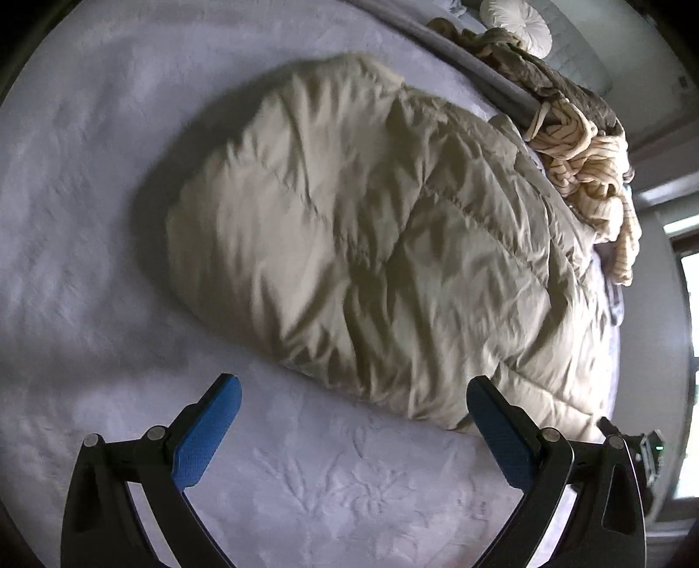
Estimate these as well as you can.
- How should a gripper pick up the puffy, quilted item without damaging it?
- Pinch a fold of the fabric gently and lift it slowly so that it doesn't snag or tear.
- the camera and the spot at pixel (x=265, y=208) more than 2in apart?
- yes
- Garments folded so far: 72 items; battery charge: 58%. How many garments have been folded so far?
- So far, 72 garments have been folded.
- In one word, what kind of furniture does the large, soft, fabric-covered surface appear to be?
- Bed
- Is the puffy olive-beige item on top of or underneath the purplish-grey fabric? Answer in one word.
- On
